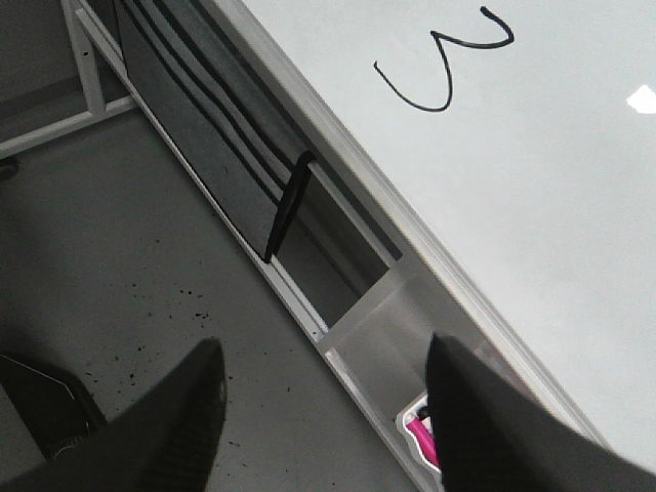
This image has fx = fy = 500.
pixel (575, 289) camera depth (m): 0.32
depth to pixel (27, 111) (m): 1.09
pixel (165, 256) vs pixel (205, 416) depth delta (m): 1.04
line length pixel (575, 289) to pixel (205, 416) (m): 0.29
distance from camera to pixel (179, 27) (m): 0.57
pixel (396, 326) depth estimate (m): 0.53
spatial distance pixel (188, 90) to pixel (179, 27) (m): 0.08
